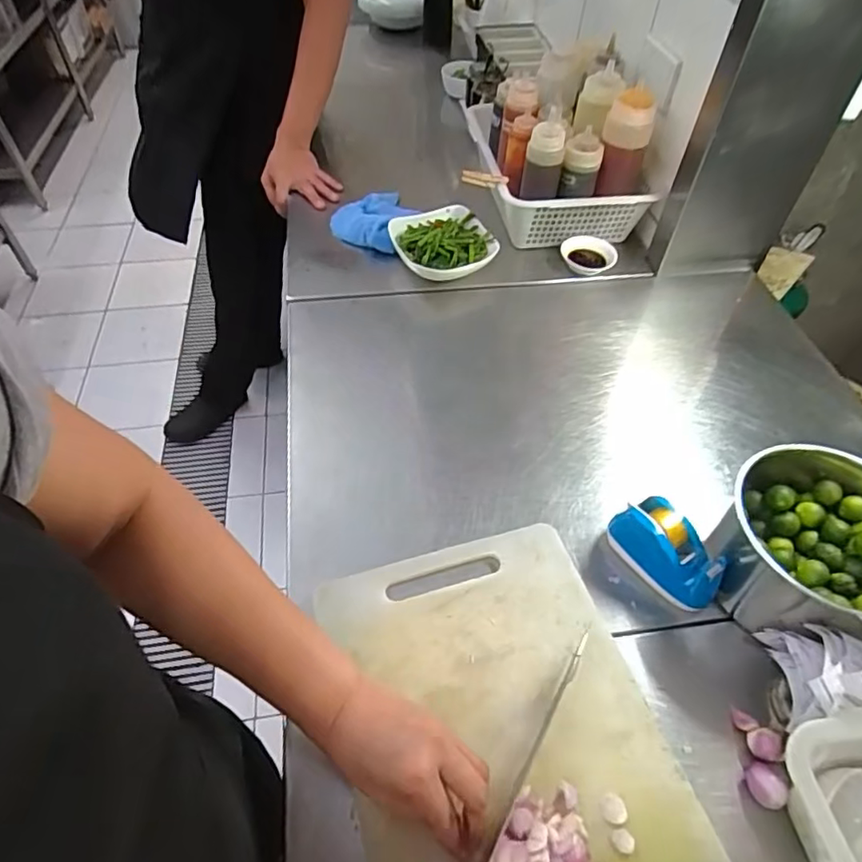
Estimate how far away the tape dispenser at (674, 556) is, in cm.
57.6
